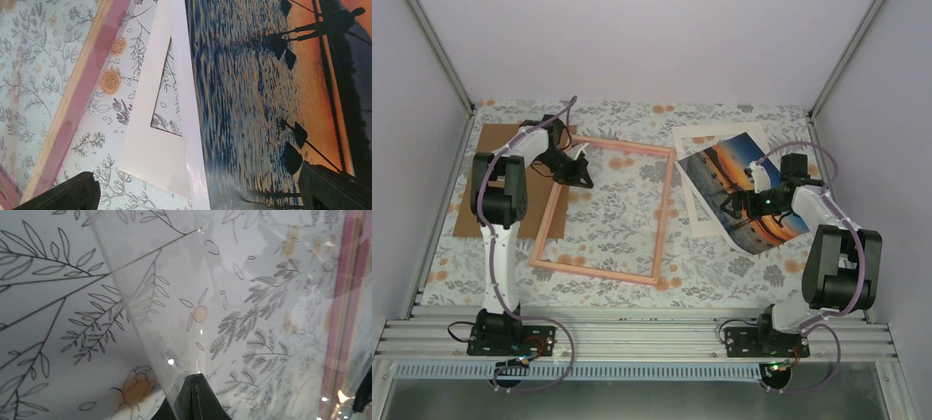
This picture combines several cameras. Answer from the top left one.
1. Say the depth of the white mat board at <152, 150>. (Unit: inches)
Roughly 7.8 inches from the viewpoint.
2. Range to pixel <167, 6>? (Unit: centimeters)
Roughly 20.5 centimeters from the viewpoint.
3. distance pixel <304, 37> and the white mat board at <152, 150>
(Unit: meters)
approx 0.157 meters
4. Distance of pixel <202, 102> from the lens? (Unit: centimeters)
Close to 17.8 centimeters.
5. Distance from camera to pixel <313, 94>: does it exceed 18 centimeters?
No.
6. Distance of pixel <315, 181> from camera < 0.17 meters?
Yes.
